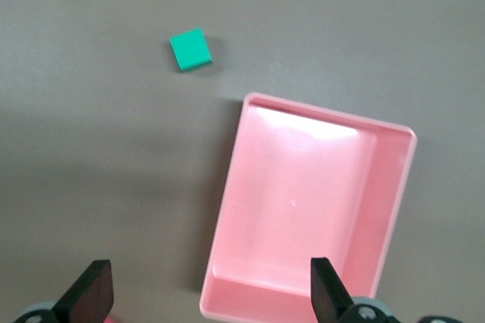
sideways alignment to the green cube	left by 4.9 centimetres
fingertips → the pink bin at pixel column 317, row 174	42.6 centimetres
the green cube depth along approach from the fingertips	34.9 centimetres
